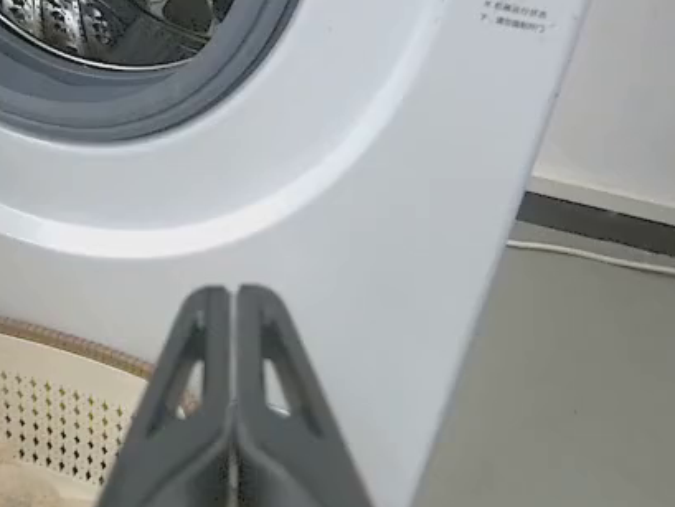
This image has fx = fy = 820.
d(the point at x=164, y=22, the point at x=644, y=80) (centimeters) = 52.3
Euclidean distance the point at x=416, y=170 to the point at x=349, y=311 (centimeters) = 11.1
dist the point at x=471, y=9 to the point at x=139, y=152 (centimeters) = 22.6
estimated depth of the point at x=471, y=9 (centimeters) = 38.8
the point at x=507, y=418 camera range (centimeters) = 81.5
